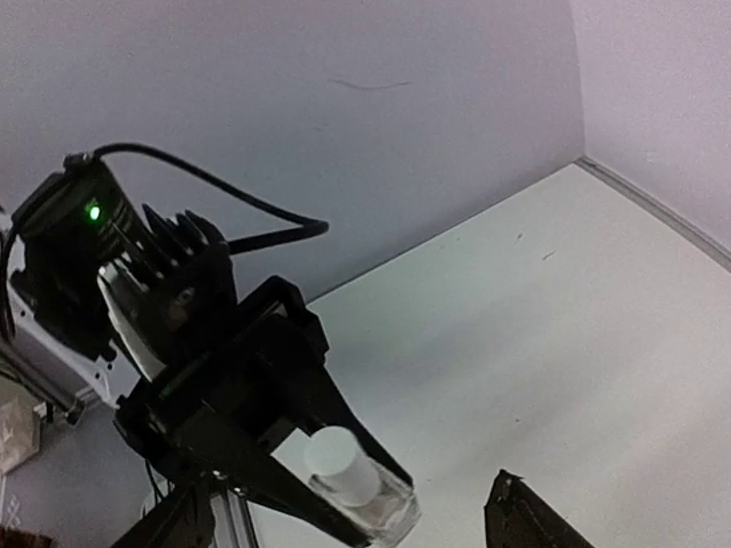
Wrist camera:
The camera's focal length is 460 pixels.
Of the bottle seen at <360, 479> and point <261, 339>, the lower depth value goes to the bottle seen at <360, 479>.
The camera sees point <424, 51> at a depth of 583 mm.
The z-distance from the camera to point <43, 379> is 632 mm.
